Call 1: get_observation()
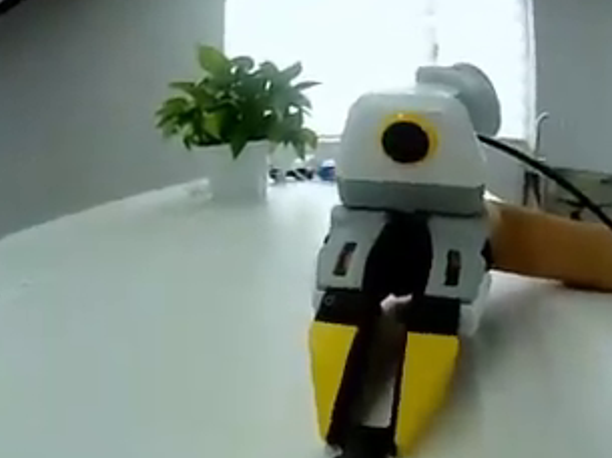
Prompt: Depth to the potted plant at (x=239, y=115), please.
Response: 91.0 cm

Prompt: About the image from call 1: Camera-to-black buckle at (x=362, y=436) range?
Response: 13.7 cm

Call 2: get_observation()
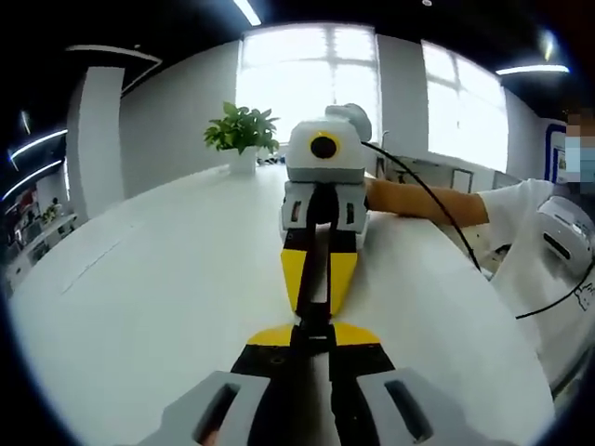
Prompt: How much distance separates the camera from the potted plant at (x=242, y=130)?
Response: 77.4 cm

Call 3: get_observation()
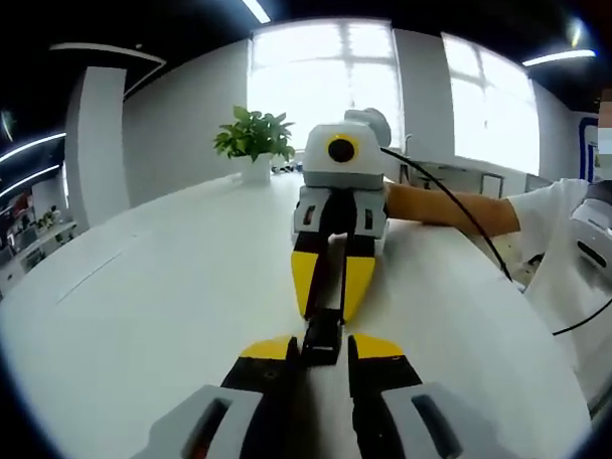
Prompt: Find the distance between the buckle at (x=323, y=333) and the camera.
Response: 11.8 cm

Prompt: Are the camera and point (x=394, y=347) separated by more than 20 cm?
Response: no

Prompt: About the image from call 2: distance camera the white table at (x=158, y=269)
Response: 17.9 cm

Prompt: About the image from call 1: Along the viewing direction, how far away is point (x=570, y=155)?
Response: 208.6 cm

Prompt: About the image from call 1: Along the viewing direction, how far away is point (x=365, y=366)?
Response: 19.8 cm

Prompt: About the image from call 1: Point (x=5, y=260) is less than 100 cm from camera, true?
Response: yes

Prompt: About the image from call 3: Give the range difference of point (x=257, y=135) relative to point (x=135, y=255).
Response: 58.3 cm

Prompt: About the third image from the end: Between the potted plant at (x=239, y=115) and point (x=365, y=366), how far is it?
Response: 80.0 cm

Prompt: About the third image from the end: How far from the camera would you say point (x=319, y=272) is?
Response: 19.9 cm

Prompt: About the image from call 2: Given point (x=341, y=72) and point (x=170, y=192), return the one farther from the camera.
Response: point (x=341, y=72)

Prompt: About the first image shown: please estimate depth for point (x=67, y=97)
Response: 254.1 cm

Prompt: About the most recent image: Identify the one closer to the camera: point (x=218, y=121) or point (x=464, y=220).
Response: point (x=464, y=220)

